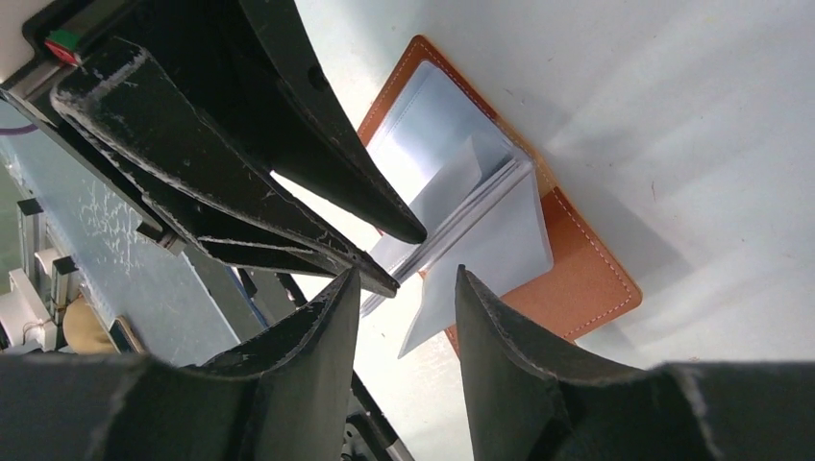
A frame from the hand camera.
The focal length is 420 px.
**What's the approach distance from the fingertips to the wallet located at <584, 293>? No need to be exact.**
About 2 cm.

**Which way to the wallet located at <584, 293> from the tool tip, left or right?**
I'd say right.

